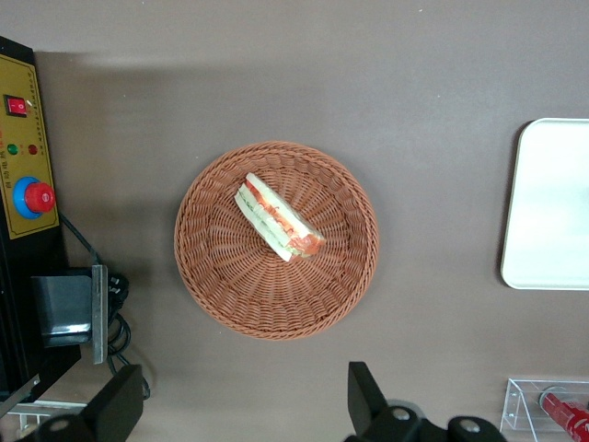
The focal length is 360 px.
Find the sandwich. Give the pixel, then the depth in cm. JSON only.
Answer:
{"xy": [278, 220], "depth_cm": 44.9}

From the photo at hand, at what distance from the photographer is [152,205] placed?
0.557 meters

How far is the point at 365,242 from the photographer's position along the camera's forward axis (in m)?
0.515

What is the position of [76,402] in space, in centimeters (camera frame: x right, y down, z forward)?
(-39.1, 31.5, 63.0)

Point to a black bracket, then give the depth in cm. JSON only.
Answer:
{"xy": [65, 308], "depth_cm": 52.2}

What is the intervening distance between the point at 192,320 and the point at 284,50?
1.470 ft

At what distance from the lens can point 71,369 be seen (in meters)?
0.617

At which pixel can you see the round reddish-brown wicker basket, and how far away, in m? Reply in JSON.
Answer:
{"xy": [221, 295], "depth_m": 0.552}

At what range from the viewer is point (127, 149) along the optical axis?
21.28 inches

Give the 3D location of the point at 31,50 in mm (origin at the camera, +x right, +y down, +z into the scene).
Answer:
(-378, -250, 507)

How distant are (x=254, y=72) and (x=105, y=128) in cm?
24.0

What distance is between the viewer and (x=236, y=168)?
0.509 m

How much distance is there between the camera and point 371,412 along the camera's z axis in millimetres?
113

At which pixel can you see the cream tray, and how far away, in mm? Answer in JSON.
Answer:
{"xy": [552, 203], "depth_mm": 551}

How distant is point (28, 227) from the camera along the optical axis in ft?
1.597

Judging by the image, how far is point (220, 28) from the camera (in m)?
0.506

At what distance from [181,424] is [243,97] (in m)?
0.571

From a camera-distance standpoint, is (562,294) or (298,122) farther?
(562,294)

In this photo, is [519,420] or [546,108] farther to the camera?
[519,420]

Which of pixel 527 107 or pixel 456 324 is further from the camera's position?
pixel 456 324

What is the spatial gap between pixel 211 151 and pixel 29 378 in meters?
0.399
